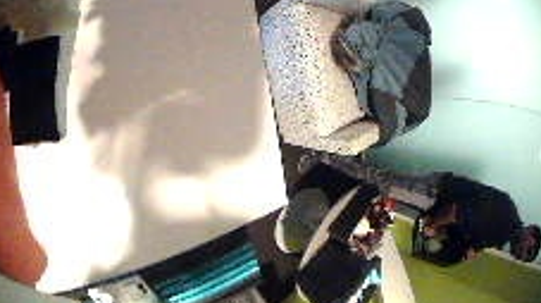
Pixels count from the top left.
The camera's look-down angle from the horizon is 56 degrees.
